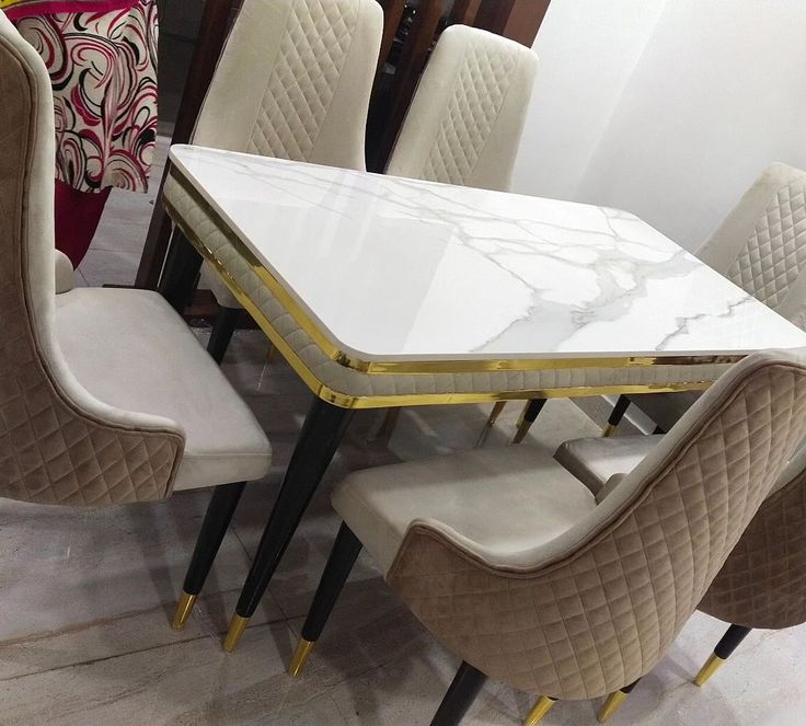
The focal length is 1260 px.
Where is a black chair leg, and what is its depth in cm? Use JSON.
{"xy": [326, 594], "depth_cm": 233.2}
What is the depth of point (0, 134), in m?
1.719
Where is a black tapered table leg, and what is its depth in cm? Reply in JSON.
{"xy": [290, 504], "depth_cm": 220.7}
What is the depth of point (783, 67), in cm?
373.9
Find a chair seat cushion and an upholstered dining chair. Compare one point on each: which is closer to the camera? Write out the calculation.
Chair seat cushion: pixel (464, 500), depth ≈ 229.3 cm
Upholstered dining chair: pixel (465, 117), depth ≈ 332.4 cm
Depths: 229.3 < 332.4
Closer to the camera: chair seat cushion
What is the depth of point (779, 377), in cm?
177.9
